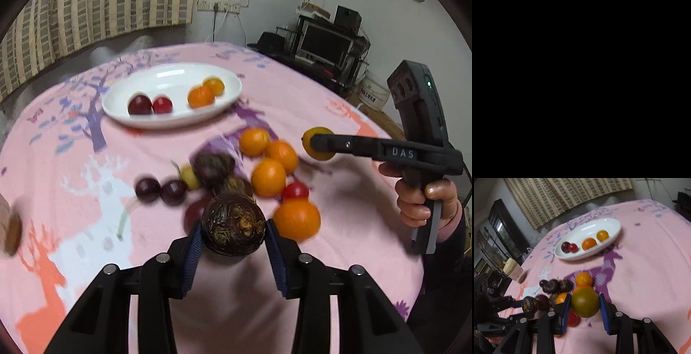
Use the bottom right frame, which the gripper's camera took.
Give me the direct distance from the pale lid at x=512, y=269 to the spot at x=505, y=256. Round it.
Answer:
208 cm.
Need the closer of the pale lid at x=512, y=269 and the spot at x=603, y=192 to the camera.
Answer:
The pale lid at x=512, y=269.
What's the straight distance from the spot at x=578, y=243 over to the green-yellow citrus fruit at x=585, y=302? Round it.
Answer:
29 cm.
Taking depth into account, what's the distance between the spot at x=505, y=244 and the spot at x=587, y=294? Round it.
Answer:
212 cm.
In this picture, how far from the camera is the spot at x=578, y=243? Round it.
Answer:
36 cm.
Between the green-yellow citrus fruit at x=585, y=302 and the spot at x=535, y=216, what's closest to the camera?
Answer:
The green-yellow citrus fruit at x=585, y=302.
Which has the larger depth value, the spot at x=505, y=244 or the spot at x=530, y=223?
Answer:
The spot at x=505, y=244.
Which one is more in the foreground, the spot at x=505, y=256 or the spot at x=587, y=294?
Answer:
The spot at x=587, y=294.
